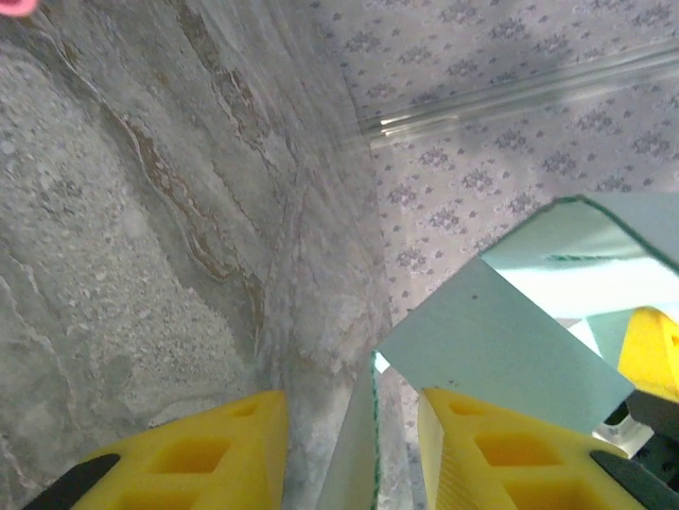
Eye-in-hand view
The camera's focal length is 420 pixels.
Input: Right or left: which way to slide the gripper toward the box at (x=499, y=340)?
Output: right
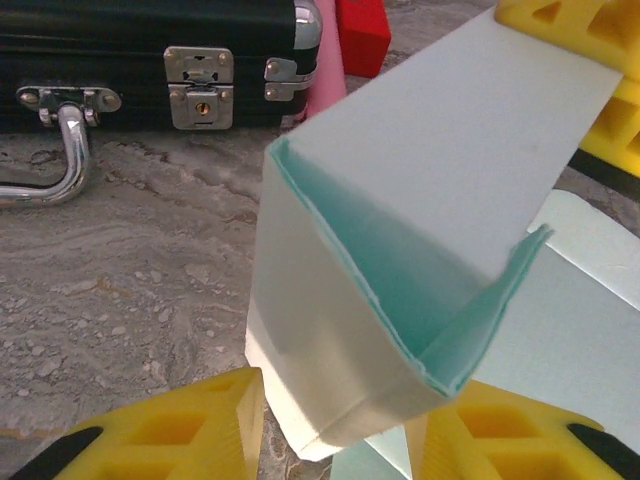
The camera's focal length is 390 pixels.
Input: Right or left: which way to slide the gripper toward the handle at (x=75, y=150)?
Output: left
